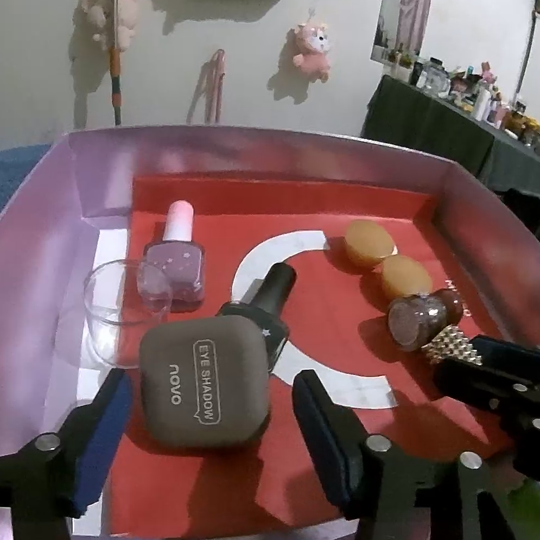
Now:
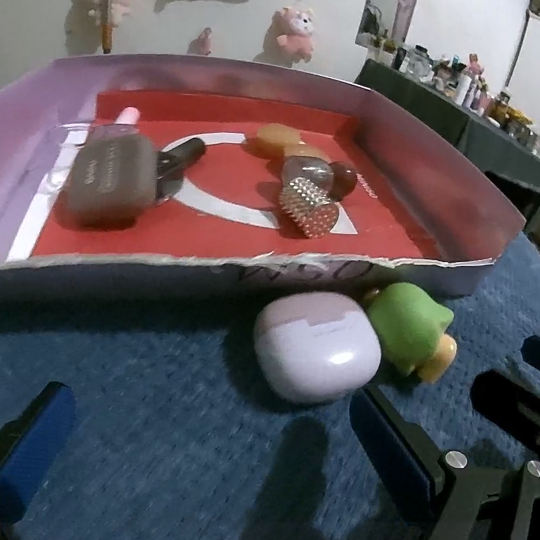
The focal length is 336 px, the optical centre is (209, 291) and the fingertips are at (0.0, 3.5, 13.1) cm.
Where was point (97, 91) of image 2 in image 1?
[130, 172]
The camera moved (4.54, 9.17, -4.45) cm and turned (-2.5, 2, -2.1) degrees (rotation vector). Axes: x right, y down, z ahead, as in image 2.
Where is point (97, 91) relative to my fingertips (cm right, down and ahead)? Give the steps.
Match in image 1: (130, 172)
Lens distortion: too large to triangulate
Depth by eye ≈ 25.3 cm
Right of the camera ≈ -10.2 cm
Down from the camera ≈ -18.1 cm
Offset = (right, down, depth) - fingertips = (-10.2, -18.1, 25.3) - (0.0, 3.5, 13.1) = (-10.2, -21.6, 12.2) cm
Would closing now pinch that exact spot? no
